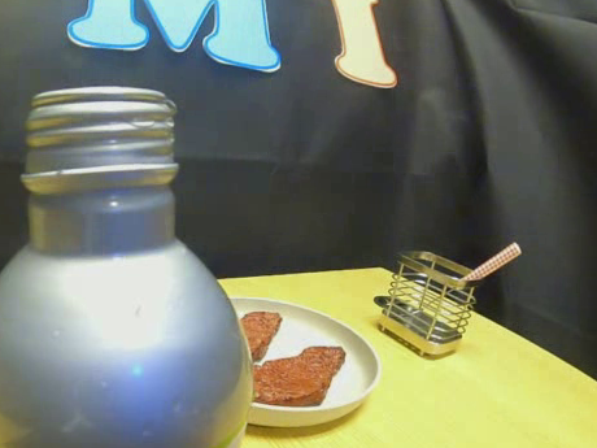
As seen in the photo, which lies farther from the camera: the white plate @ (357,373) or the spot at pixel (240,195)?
The spot at pixel (240,195).
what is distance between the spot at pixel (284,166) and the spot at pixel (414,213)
36.1 centimeters.
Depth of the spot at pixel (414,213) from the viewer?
91.1 centimeters.
